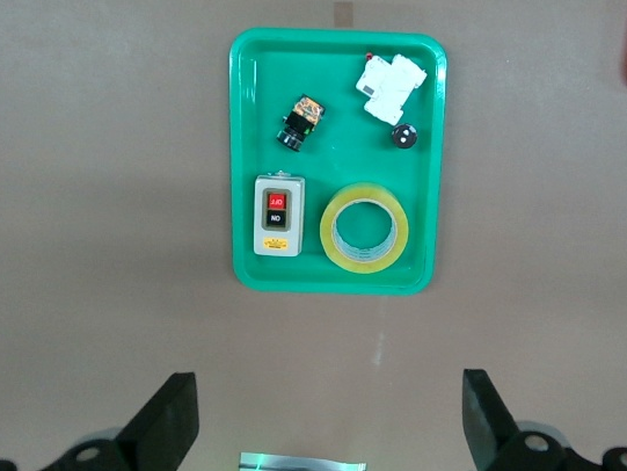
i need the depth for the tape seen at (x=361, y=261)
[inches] 22.5 inches
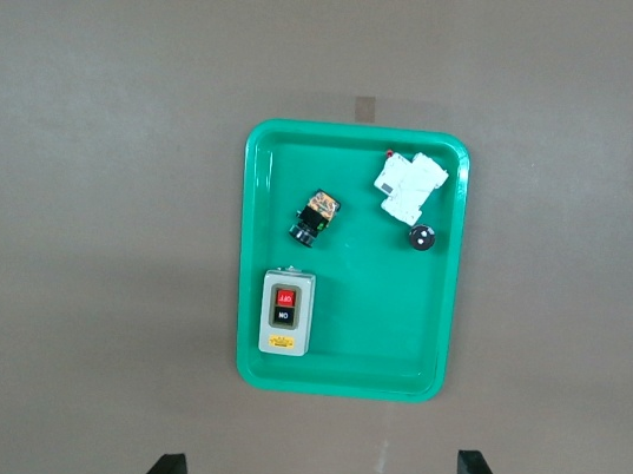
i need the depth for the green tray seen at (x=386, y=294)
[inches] 23.0 inches
